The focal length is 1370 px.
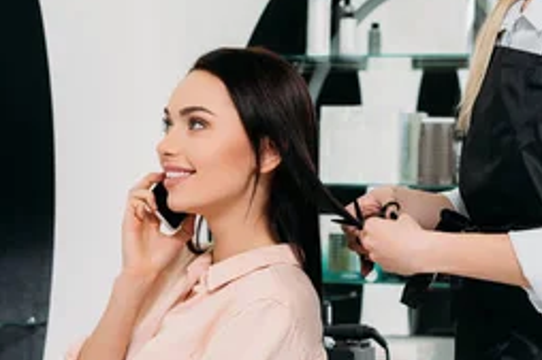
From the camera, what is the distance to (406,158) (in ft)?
11.8

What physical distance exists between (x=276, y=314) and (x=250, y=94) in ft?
1.09

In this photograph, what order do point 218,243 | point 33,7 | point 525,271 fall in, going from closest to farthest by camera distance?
point 525,271
point 218,243
point 33,7

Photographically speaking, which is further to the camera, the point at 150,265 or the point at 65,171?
the point at 65,171

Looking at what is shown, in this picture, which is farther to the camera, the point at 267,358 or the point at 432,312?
the point at 432,312

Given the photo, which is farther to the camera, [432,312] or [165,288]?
[432,312]

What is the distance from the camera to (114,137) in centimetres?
366

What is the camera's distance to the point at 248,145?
1.87 metres

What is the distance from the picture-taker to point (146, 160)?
3805mm

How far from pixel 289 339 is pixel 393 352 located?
6.42 ft

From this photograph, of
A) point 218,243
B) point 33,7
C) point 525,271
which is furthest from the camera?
point 33,7

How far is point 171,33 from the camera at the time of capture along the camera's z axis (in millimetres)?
3851

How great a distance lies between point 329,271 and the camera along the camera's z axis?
3.67m

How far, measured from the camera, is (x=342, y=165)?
3.64 m

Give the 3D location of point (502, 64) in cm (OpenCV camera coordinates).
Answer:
(29, -14, 172)

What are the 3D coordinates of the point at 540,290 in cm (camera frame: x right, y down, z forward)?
(30, 13, 156)

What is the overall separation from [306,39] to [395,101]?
300 millimetres

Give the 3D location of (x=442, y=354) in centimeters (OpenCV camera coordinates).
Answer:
(45, 46, 363)

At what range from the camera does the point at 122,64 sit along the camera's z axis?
3.70 meters

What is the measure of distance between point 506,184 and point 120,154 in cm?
212

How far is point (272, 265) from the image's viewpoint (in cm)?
182

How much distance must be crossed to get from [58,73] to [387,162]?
888 millimetres

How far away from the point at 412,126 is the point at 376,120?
98 mm
